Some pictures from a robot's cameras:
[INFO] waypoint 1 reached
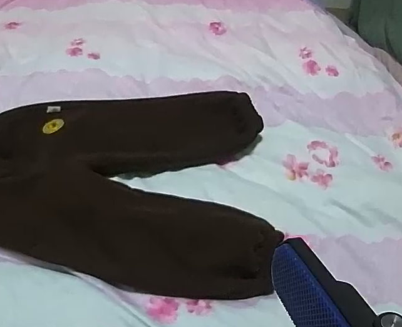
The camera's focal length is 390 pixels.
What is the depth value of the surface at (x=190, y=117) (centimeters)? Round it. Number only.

71

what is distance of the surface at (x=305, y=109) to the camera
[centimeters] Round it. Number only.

78

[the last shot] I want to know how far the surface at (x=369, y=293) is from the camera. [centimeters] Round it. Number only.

51

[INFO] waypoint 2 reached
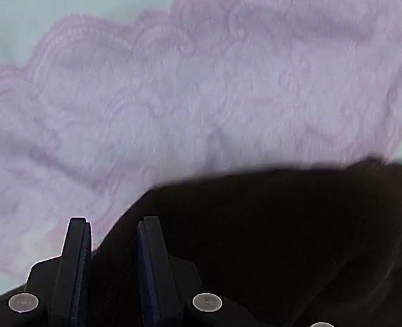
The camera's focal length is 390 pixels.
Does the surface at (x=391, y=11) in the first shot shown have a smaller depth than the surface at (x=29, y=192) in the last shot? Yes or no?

no

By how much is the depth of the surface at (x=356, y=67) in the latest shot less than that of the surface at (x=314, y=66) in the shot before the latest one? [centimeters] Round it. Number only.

66

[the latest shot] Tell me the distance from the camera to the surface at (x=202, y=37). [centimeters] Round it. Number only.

19

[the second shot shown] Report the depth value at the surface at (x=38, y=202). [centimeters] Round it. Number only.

19

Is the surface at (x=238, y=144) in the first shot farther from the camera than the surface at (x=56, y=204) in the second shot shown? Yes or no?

yes

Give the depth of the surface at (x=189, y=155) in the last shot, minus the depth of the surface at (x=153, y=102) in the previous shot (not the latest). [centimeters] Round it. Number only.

-53

